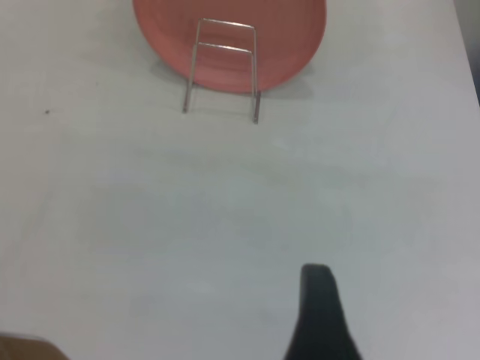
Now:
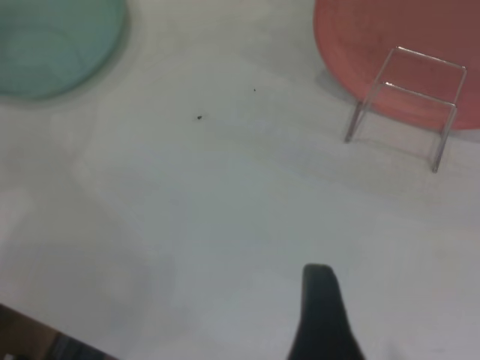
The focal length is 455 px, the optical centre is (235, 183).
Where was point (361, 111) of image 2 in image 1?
[193, 88]
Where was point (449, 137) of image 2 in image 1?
[262, 97]
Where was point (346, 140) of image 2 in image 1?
[184, 110]
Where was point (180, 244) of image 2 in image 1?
[46, 220]
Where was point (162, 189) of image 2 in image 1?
[20, 177]
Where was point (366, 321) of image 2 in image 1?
[226, 241]
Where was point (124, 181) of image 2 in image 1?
out of view
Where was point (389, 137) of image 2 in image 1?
[217, 104]
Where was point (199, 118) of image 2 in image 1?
[47, 112]
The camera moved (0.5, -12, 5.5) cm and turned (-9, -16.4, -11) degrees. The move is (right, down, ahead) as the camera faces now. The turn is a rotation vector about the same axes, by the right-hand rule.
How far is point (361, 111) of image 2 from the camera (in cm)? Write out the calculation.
Same point in image 1: (193, 88)
Lens distortion: small
Without the rotation = (193, 88) rotated by (9, 16.4, 11) degrees = (353, 13)
Shift in y = 13 - 111 = -98 px
Pixels from centre = 13 - 183 = -170 px
Depth = (focal length * move down - pixels from centre * move ahead) / shift = (455 * (-12) - (-170) * 5.5) / (-98) = (-5460 - (-935)) / (-98) = -4525 / (-98) = 46.2 cm
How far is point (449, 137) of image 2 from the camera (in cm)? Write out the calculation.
Same point in image 1: (262, 97)
Lens distortion: small
Without the rotation = (262, 97) rotated by (9, 16.4, 11) degrees = (428, 32)
Shift in y = 32 - 137 = -105 px
Pixels from centre = 32 - 183 = -151 px
Depth = (focal length * move down - pixels from centre * move ahead) / shift = (455 * (-12) - (-151) * 5.5) / (-105) = (-5460 - (-830.5)) / (-105) = -4629.5 / (-105) = 44.1 cm
